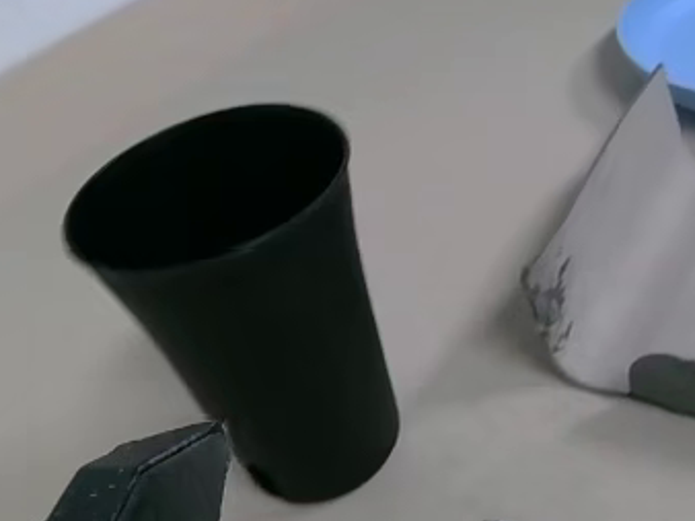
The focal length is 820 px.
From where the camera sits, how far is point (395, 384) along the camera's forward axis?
294 millimetres

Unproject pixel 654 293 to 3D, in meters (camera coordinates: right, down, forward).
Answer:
(0.113, 0.012, 0.291)

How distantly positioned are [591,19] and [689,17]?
5.7cm

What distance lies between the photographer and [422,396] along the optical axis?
0.28 m

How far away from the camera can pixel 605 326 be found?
280 millimetres

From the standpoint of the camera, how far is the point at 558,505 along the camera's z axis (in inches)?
9.31

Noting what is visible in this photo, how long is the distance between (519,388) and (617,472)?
49 millimetres

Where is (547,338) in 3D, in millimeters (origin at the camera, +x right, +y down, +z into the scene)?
(67, 26, 267)

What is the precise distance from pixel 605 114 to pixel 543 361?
0.547ft

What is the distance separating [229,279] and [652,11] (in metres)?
0.34

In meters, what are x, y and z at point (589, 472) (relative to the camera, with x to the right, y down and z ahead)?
(0.075, 0.066, 0.243)

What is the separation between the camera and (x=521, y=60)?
45.6 centimetres

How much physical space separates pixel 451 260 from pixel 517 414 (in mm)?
90

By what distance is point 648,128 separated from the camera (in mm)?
320

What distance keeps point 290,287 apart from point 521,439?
102mm

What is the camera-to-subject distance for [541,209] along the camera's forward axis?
0.35 metres

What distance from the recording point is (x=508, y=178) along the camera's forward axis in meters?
0.38

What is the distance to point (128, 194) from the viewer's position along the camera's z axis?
0.789 feet
